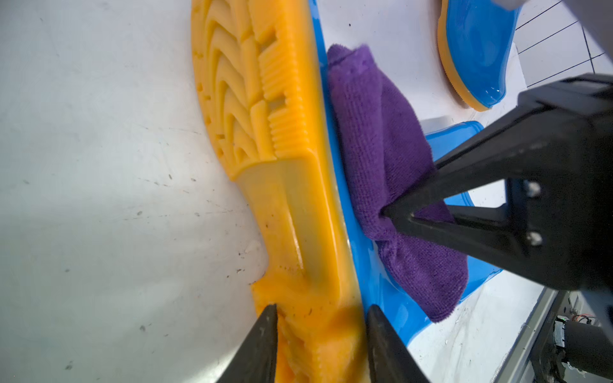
In this image, the surface at (246,234) is behind the surface at (327,133) by roughly 2.0 inches.
Relative to the camera, the surface at (358,169) sits at a depth of 3.7 inches.
Measured point to point, the surface at (171,177) and the surface at (246,234) are 1.9 inches apart.
Along the camera's viewing axis, the surface at (60,109) is 3.7 inches out.
Along the camera's viewing axis, the surface at (153,229) is 4.1 inches out.
The surface at (454,113) has a depth from the camera of 11.1 inches.
By my estimate, the surface at (171,177) is 4.4 inches from the camera.
